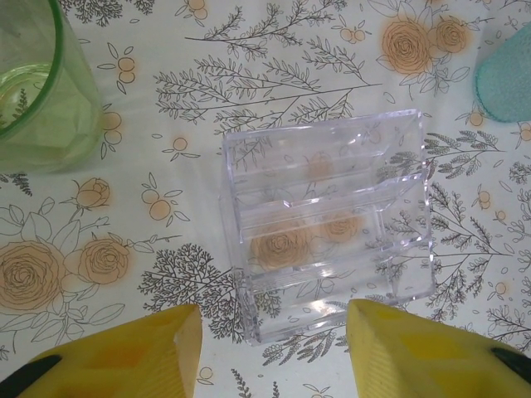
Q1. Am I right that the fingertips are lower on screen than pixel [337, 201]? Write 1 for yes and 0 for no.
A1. 1

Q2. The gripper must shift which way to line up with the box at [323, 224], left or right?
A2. right

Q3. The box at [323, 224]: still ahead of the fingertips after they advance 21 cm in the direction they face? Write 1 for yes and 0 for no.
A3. 0

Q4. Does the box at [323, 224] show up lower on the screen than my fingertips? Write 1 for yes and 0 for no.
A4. 0

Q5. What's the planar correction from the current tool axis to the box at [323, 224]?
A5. right by 3.5 cm, down by 3.7 cm

